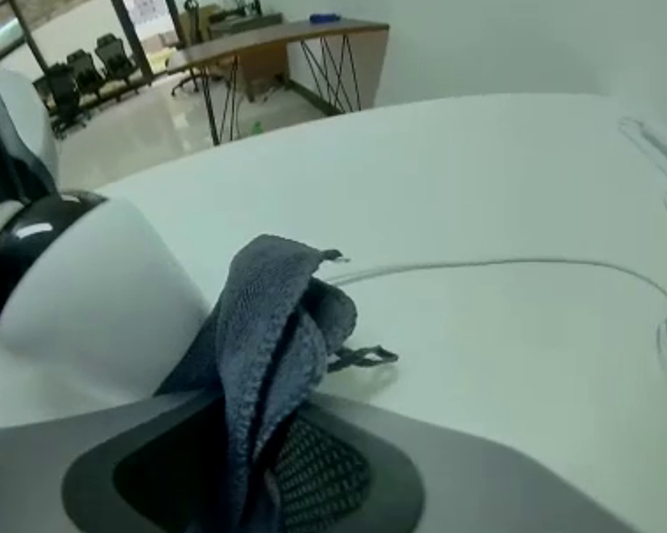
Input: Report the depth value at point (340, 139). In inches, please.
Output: It's 10.4 in away.
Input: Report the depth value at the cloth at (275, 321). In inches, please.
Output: It's 3.6 in away.
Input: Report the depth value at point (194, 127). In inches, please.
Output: It's 73.1 in away.
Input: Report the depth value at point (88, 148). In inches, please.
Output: It's 71.1 in away.
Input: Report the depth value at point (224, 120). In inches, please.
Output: It's 73.2 in away.
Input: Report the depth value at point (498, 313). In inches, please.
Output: It's 6.0 in away.
